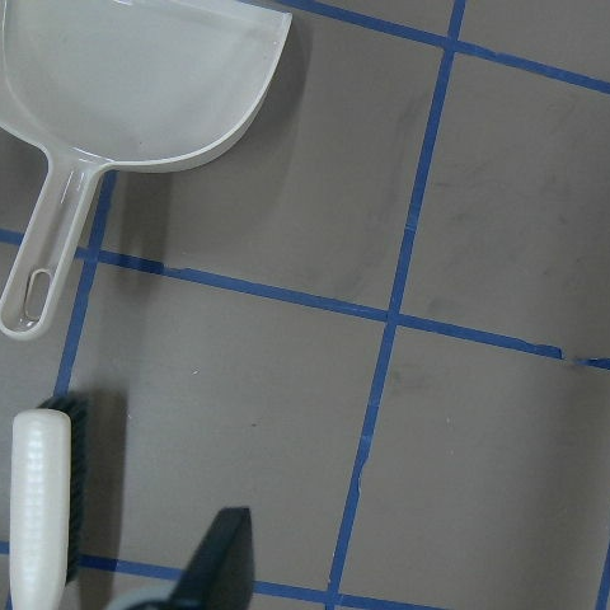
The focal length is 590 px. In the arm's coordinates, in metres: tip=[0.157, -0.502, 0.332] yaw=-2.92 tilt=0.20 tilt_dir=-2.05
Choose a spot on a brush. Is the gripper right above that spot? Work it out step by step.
Brush: at (48, 467)
Spot straight below the gripper: (352, 397)
Offset right in the picture ≈ -0.216 m
Offset up in the picture ≈ -0.038 m
Picture right, in the arm's axes = (cos(yaw), sin(yaw)) = (cos(-2.92), sin(-2.92)) = (-0.976, -0.220)
Picture up, in the arm's axes = (-sin(yaw), cos(yaw)) = (0.220, -0.976)
Move = offset right × picture right + offset up × picture up = -0.216 × (-0.976, -0.220) + (-0.038) × (0.220, -0.976) = (0.202, 0.085) m
Goal = tip + move = (0.157, -0.502) + (0.202, 0.085) = (0.359, -0.417) m
Distance to move = √(0.202² + 0.085²) = 0.219 m
Lined up (within 0.02 m)? 0.219 ≥ 0.02, so no
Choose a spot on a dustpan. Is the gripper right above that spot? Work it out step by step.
Dustpan: at (142, 85)
Spot straight below the gripper: (352, 397)
Offset right in the picture ≈ -0.164 m
Offset up in the picture ≈ 0.250 m
Picture right, in the arm's axes = (cos(yaw), sin(yaw)) = (cos(-2.92), sin(-2.92)) = (-0.976, -0.220)
Picture up, in the arm's axes = (-sin(yaw), cos(yaw)) = (0.220, -0.976)
Move = offset right × picture right + offset up × picture up = -0.164 × (-0.976, -0.220) + 0.250 × (0.220, -0.976) = (0.215, -0.208) m
Goal = tip + move = (0.157, -0.502) + (0.215, -0.208) = (0.372, -0.710) m
Distance to move = √(0.215² + (-0.208)²) = 0.299 m
Lined up (within 0.02 m)? 0.299 ≥ 0.02, so no
